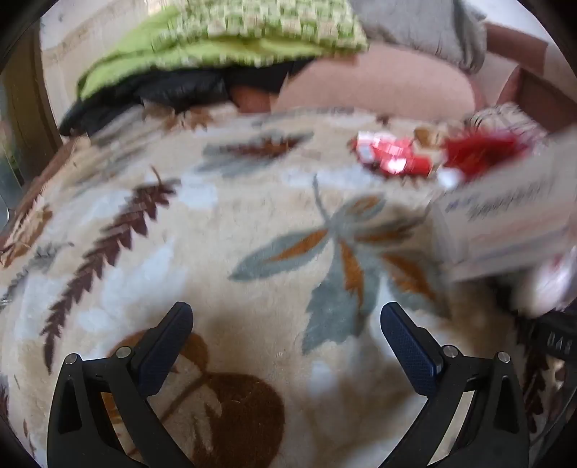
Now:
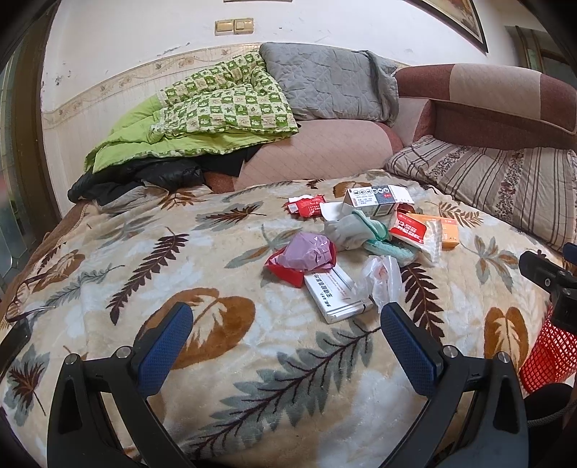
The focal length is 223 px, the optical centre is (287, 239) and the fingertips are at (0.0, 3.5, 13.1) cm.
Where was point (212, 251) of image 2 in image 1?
[211, 225]
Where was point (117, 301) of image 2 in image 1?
[53, 322]
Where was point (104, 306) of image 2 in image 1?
[38, 328]
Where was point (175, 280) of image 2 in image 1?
[133, 291]
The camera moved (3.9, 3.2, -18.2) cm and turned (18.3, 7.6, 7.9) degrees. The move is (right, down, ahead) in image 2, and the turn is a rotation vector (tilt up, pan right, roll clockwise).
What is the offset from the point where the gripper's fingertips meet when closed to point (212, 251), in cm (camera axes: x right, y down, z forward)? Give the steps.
Match in image 1: (211, 225)
Lens distortion: small
Without the rotation = (211, 225) rotated by (-18.3, -7.6, -7.9) degrees = (176, 313)
Parallax in y = 313 − 251 = 62 px
Pixels from centre = 313 − 239 = 74 px
Depth = (focal length × move down − pixels from centre × move ahead) / parallax = (223 × 3.2 − 74 × (-18.2)) / 62 = (713.6 − (-1346.8)) / 62 = 2060.4 / 62 = 33.2 cm
Right of the camera ≈ -11.7 cm
Down from the camera ≈ 1.8 cm
From the fingertips = (right, down, depth) − fingertips = (-11.7, 1.8, 33.2) − (0.0, 3.5, 13.1) = (-11.7, -1.7, 20.1) cm
If I closed now, would that point be between the fingertips? no
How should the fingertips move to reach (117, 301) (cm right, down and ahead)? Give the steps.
Match in image 1: (53, 322)
Lens distortion: too large to triangulate
Estimated depth ≈ 22.0 cm
Right of the camera ≈ -22.3 cm
Down from the camera ≈ 8.1 cm
From the fingertips = (right, down, depth) − fingertips = (-22.3, 8.1, 22.0) − (0.0, 3.5, 13.1) = (-22.3, 4.6, 8.9) cm
If I closed now, would that point be between the fingertips? no
